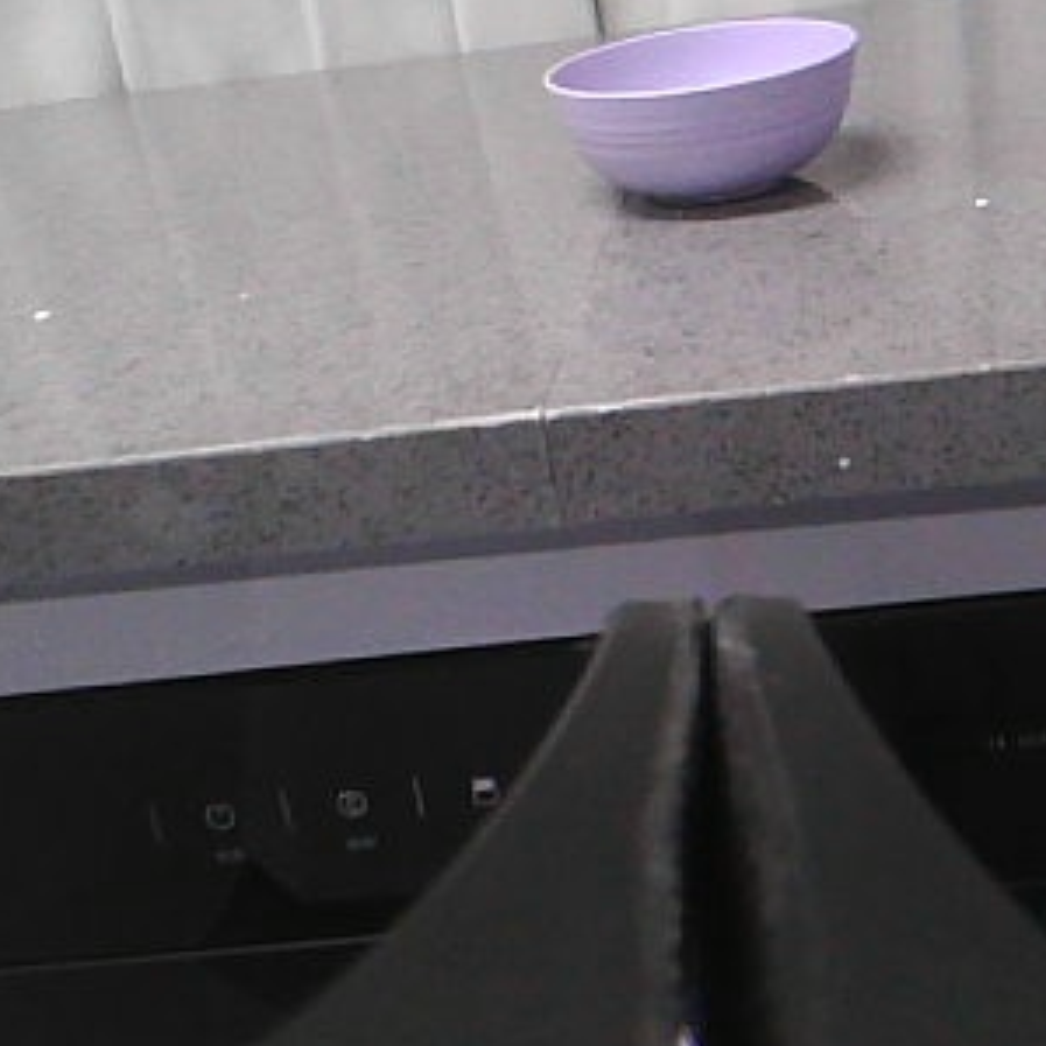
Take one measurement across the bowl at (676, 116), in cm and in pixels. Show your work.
Real size ≈ 11.5 cm
Edges: (567, 130), (848, 95)
Size in pixels = √((848 − 567)² + (130 − 95)²) = 283 px
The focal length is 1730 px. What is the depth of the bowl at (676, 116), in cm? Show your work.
Depth = focal length × real size / size in pixels = 1730 × 11.5 / 283 = 70.3 cm
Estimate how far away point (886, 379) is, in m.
0.523
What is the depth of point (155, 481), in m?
0.549
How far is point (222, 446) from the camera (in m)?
0.549
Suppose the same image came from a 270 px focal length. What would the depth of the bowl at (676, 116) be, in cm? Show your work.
Depth = focal length × real size / size in pixels = 270 × 11.5 / 283 = 11.0 cm
